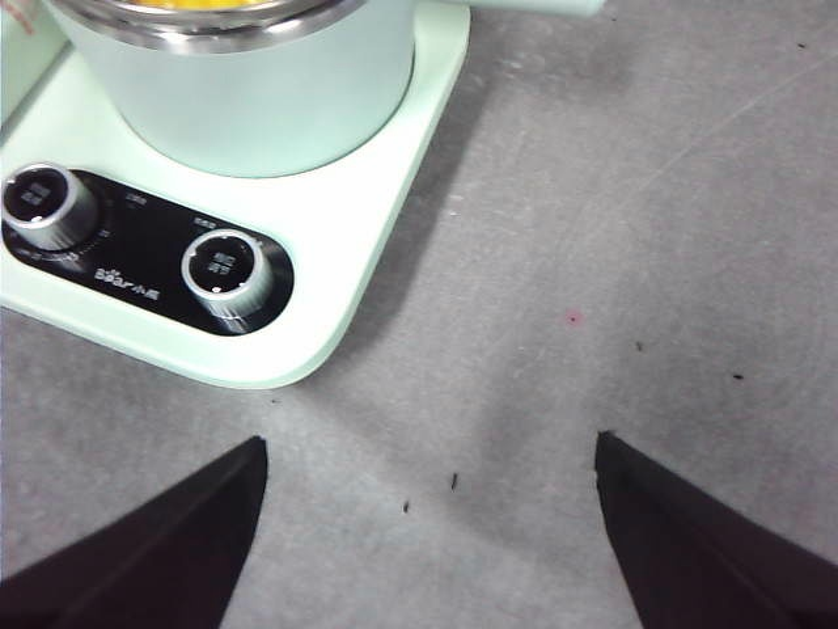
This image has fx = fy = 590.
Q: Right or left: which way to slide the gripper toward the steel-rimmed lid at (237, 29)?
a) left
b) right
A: a
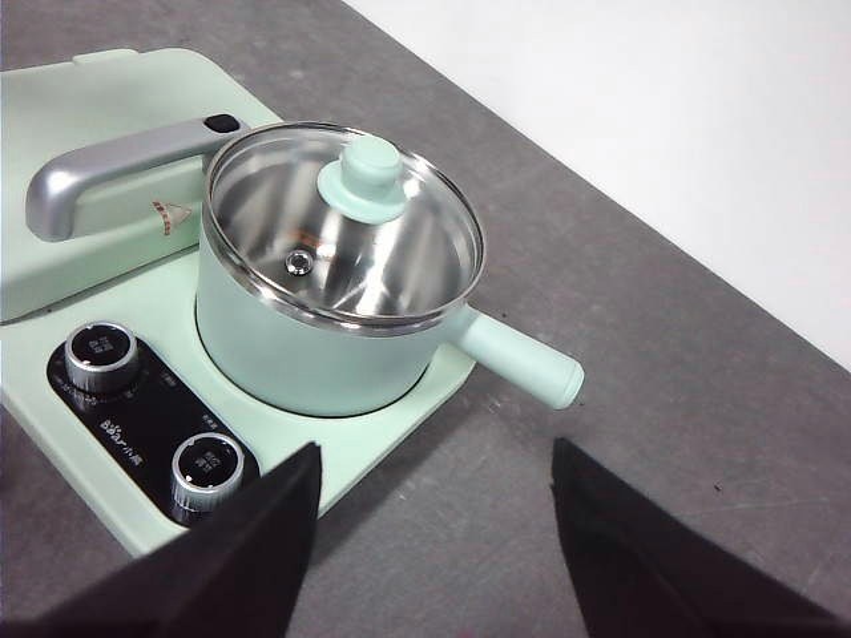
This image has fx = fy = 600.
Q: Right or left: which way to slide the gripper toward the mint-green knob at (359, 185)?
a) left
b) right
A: a
